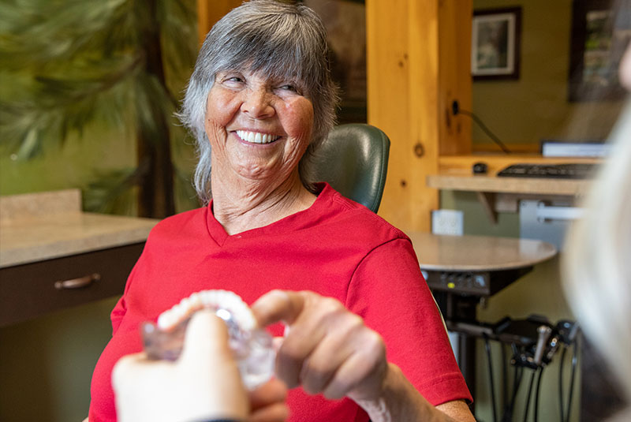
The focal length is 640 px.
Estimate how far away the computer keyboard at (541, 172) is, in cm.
203.9
